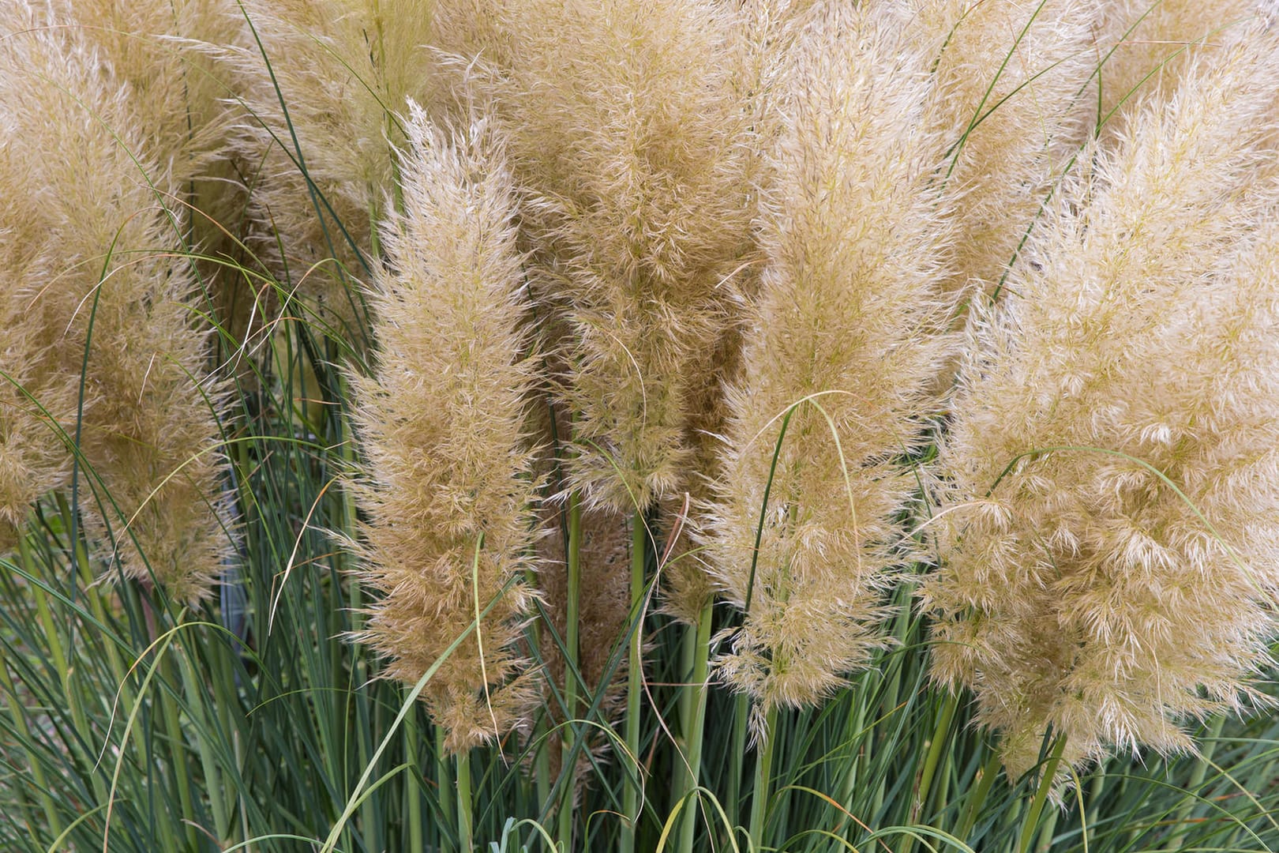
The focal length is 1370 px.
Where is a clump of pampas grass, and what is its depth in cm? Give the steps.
Location: (449, 439)
Opposite edges: (418, 111), (454, 751)
Size in pixels = √((454 - 418)² + (751 - 111)²) = 641 px
True size ≈ 49.0 cm
Distance from the camera = focal length × true size / size in pixels = 1370 × 49.0 / 641 = 104.7 cm
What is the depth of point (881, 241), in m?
0.972
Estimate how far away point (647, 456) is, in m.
1.111
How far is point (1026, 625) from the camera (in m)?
1.065
